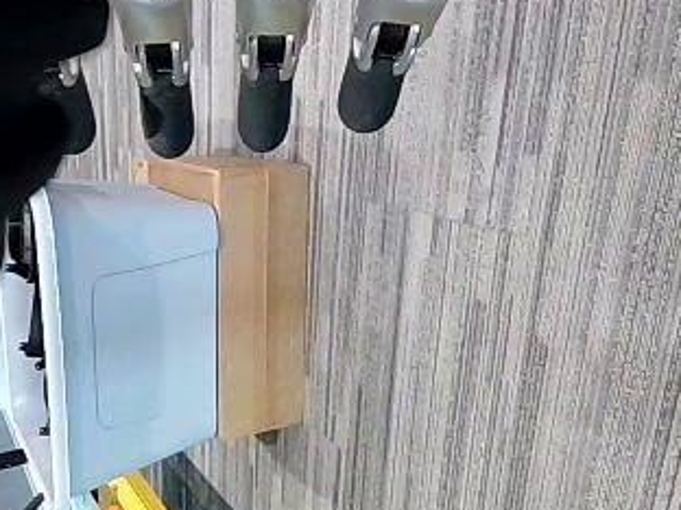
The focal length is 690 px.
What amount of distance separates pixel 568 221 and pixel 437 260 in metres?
0.17

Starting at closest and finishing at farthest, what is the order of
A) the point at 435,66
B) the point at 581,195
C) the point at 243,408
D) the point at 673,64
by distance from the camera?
the point at 673,64 → the point at 581,195 → the point at 435,66 → the point at 243,408

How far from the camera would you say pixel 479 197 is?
0.78 metres

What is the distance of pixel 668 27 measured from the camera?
0.60 metres

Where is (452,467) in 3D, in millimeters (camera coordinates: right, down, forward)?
(133, 260, 877)

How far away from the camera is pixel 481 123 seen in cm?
75.5

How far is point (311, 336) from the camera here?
3.454 feet

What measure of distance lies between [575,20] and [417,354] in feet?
1.38

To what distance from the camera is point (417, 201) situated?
84.2 cm

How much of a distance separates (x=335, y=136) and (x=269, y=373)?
0.38 metres

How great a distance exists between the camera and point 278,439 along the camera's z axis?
117.0cm

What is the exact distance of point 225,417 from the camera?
102.9cm

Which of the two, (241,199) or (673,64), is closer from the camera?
(673,64)

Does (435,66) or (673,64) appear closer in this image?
(673,64)

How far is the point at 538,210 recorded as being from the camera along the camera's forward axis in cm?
72.6

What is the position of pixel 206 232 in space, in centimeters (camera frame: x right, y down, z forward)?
(-18.4, -3.2, 92.8)

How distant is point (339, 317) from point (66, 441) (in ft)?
1.34

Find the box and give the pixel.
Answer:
(265, 299)
